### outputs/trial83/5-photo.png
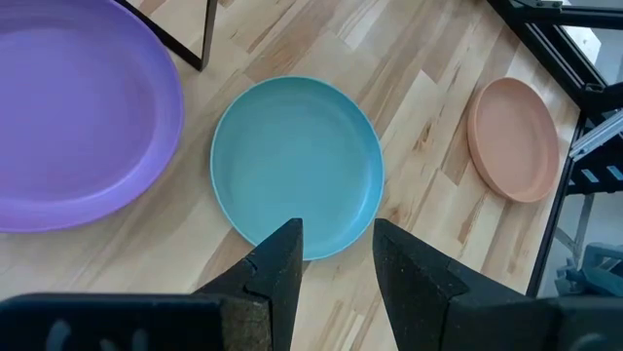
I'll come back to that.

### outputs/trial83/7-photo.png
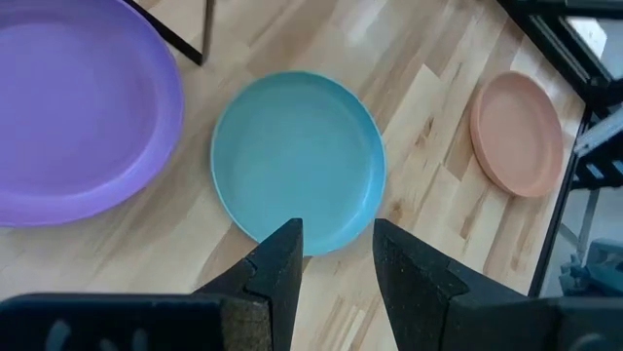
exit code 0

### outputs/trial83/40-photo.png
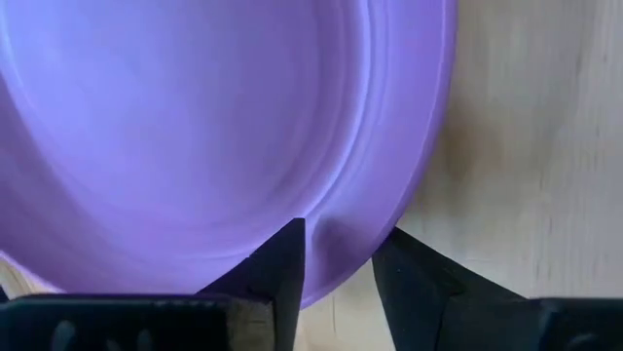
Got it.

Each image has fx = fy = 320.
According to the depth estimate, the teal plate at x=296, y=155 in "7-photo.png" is 0.331m from the camera.
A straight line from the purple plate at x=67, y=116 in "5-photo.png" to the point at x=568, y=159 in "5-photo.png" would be 0.709m long.
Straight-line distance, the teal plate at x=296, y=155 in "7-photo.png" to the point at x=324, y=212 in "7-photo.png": 0.068m.
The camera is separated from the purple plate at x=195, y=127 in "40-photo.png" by 0.112m.
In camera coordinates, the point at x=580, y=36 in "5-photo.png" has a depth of 0.591m.
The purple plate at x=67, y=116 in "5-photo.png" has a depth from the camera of 0.256m.
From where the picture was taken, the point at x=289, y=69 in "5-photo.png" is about 0.346m away.
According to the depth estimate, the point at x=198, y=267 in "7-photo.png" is 0.283m from the camera.
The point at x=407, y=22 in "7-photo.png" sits 0.420m from the camera.
